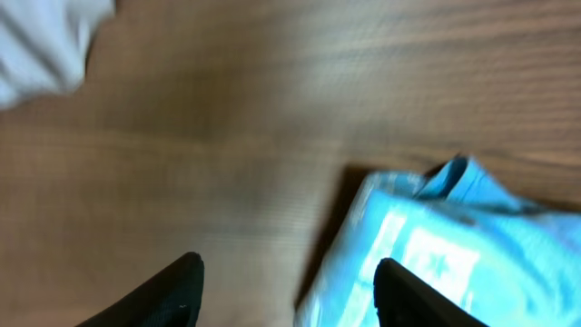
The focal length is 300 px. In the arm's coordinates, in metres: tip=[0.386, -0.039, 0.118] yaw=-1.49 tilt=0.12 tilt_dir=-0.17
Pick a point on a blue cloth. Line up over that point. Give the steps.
Blue cloth: at (487, 244)
Spot straight below the gripper: (285, 154)
Error right in the picture ≈ 0.132 m
Error up in the picture ≈ -0.048 m
Picture right, in the arm's axes = (cos(yaw), sin(yaw)) = (cos(-1.49), sin(-1.49)) = (0.081, -0.997)
Picture up, in the arm's axes = (-sin(yaw), cos(yaw)) = (0.997, 0.081)
Move = error right × picture right + error up × picture up = 0.132 × (0.081, -0.997) + (-0.048) × (0.997, 0.081) = (-0.037, -0.135) m
New position = tip + move = (0.386, -0.039) + (-0.037, -0.135) = (0.349, -0.174) m
Length of the move = √((-0.037)² + (-0.135)²) = 0.140 m
Lined up before the move (within 0.02 m)? 0.140 ≥ 0.02, so no
